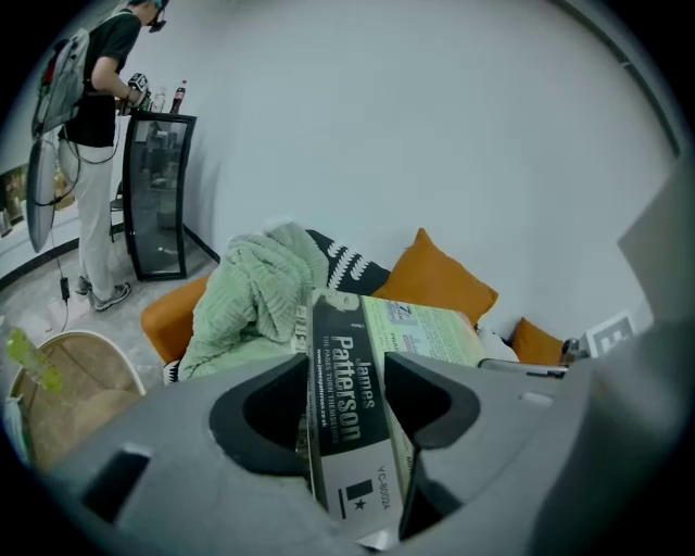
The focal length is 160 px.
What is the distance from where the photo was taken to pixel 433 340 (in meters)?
0.15

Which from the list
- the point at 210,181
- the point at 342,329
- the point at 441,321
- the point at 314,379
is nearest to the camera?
the point at 314,379

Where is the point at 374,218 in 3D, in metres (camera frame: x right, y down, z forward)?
(0.103, -0.224, 0.621)

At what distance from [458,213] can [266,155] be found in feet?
3.01

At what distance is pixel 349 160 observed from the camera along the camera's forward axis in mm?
568

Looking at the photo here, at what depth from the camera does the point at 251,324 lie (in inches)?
17.37

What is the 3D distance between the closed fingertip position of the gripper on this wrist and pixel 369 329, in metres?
0.02

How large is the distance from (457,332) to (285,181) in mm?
855

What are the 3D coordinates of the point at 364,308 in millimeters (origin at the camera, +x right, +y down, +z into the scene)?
(12, 25, 118)

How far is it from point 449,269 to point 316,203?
1.918 feet

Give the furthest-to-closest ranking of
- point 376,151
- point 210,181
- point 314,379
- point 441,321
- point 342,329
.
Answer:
point 210,181
point 376,151
point 441,321
point 342,329
point 314,379

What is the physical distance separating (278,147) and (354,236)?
0.59 m

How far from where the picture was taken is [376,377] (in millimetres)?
96

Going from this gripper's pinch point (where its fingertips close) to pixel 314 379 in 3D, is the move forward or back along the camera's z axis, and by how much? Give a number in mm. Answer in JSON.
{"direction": "back", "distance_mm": 22}

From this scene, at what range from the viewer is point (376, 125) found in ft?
1.59

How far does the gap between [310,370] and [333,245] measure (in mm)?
623

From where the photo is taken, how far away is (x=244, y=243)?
0.46m

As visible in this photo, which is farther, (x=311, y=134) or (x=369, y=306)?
(x=311, y=134)

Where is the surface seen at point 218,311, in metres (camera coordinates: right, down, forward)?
(-0.302, 0.083, 0.321)

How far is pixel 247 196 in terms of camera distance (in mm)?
805

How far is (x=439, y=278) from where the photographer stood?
1.495 ft

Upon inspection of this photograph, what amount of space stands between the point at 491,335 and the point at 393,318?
0.69 m

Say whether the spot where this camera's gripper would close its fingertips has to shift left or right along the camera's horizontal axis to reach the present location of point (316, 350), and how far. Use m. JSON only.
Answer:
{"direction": "left", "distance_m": 0.027}

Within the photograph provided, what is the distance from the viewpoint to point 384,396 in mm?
90

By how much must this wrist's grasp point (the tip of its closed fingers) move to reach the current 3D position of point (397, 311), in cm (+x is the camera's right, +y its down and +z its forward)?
(3.5, -2.3, 2.5)

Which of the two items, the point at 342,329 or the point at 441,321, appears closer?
the point at 342,329

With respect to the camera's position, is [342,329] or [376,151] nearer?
[342,329]
